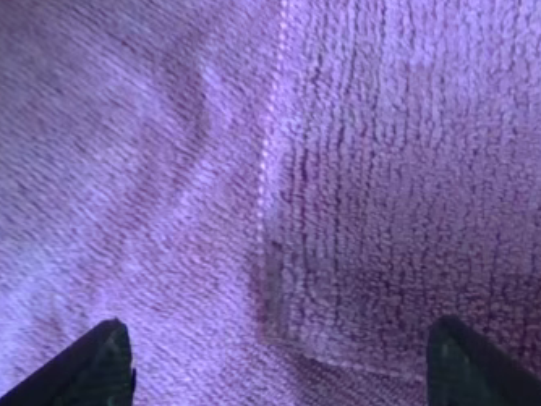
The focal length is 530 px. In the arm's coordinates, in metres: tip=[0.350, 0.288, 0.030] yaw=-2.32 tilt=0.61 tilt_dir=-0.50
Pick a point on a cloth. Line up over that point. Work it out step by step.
Cloth: pixel (229, 112)
Where the gripper would land: (297, 331)
Error right in the picture ≈ -0.019 m
Error up in the picture ≈ 0.057 m
Picture right, in the arm's axes = (cos(yaw), sin(yaw)) = (cos(-2.32), sin(-2.32)) = (-0.681, -0.732)
Picture up, in the arm's axes = (-sin(yaw), cos(yaw)) = (0.732, -0.681)
Move = error right * picture right + error up * picture up = -0.019 * (-0.681, -0.732) + 0.057 * (0.732, -0.681) = (0.055, -0.025) m
New position = tip + move = (0.350, 0.288) + (0.055, -0.025) = (0.405, 0.263) m
Distance to move = sqrt(0.055^2 + (-0.025)^2) = 0.060 m
Lined up before moving (within 0.02 m)? 0.060 >= 0.02, so no
